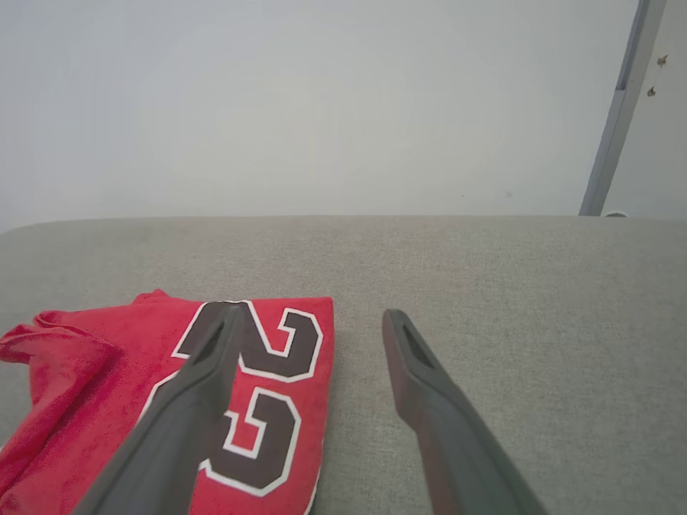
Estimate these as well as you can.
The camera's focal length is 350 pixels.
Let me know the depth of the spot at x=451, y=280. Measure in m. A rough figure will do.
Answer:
It's 0.30 m away.
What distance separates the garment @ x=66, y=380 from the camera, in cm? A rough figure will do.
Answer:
17 cm or so.
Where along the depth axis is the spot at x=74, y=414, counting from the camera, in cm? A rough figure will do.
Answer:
Estimated at 17 cm.
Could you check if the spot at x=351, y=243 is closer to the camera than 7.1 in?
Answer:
no
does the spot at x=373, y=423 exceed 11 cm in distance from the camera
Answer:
yes
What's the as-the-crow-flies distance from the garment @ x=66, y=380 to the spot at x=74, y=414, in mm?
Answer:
They're about 18 mm apart.
